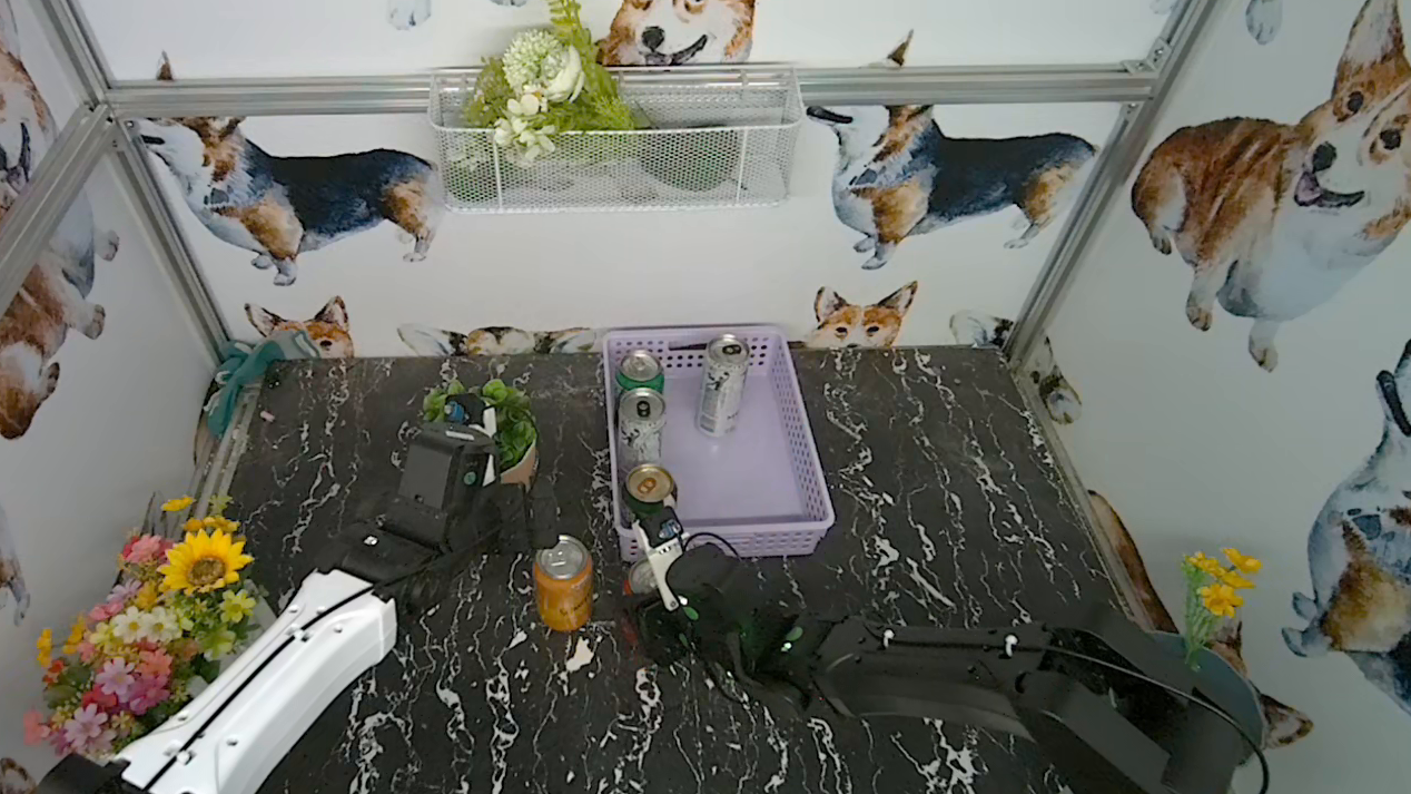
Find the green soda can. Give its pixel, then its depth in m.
(639, 368), 1.074 m
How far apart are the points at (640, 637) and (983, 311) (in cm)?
77.5
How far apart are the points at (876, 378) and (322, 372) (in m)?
0.818
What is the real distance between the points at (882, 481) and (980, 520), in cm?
12.7
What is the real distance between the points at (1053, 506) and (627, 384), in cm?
57.4
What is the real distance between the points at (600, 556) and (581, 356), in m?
0.352
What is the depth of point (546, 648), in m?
0.943
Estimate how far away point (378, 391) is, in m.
1.212
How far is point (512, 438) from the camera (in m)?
0.975
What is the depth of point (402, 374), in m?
1.229
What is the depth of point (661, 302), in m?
1.229
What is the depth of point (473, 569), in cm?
101.4
